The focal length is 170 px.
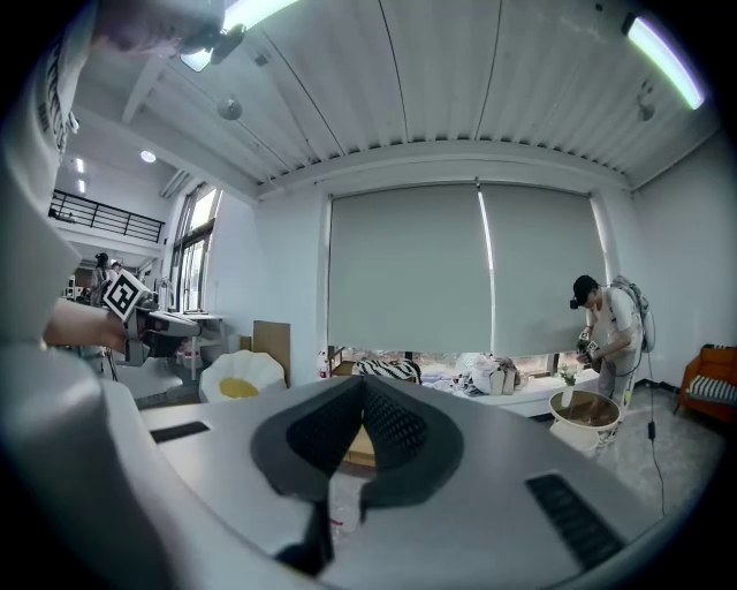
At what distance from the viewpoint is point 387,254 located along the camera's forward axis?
1820 millimetres

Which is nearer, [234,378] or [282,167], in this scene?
[234,378]

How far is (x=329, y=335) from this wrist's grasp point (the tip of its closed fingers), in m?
1.93

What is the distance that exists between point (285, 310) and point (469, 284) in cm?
200.6

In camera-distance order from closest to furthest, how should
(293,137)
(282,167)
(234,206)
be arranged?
1. (293,137)
2. (282,167)
3. (234,206)

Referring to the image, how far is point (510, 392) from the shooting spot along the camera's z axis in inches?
46.71

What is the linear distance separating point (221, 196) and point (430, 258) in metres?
3.96

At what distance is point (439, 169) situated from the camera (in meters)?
1.59

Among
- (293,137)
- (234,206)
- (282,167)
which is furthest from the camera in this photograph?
(234,206)

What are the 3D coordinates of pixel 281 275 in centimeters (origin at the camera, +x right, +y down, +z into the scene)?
(-101.5, -20.4, 196.5)

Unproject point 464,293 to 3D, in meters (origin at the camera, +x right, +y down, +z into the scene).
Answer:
(0.961, 0.003, 1.574)

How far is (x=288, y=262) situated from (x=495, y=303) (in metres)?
2.29

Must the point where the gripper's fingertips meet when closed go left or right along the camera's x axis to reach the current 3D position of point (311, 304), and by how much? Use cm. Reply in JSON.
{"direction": "left", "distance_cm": 57.9}

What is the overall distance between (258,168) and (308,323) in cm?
214.2

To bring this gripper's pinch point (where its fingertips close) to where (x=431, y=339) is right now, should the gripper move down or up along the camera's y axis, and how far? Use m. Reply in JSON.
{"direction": "down", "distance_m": 0.406}

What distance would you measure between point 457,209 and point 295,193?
1.99 meters

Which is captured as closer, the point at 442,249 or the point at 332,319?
the point at 442,249

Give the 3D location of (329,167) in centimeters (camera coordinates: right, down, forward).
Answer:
(-42.8, -147.4, 177.4)

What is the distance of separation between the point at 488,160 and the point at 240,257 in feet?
11.20

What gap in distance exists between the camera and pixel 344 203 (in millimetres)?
2016

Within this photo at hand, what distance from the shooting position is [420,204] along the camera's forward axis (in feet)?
5.75

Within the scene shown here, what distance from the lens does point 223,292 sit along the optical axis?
90.90 inches

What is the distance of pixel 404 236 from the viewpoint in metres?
1.78

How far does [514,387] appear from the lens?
1188 millimetres

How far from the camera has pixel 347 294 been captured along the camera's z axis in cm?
191.8

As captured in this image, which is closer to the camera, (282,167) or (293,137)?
(293,137)

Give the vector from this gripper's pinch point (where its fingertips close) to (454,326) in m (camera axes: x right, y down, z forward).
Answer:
(0.865, 0.276, 1.474)
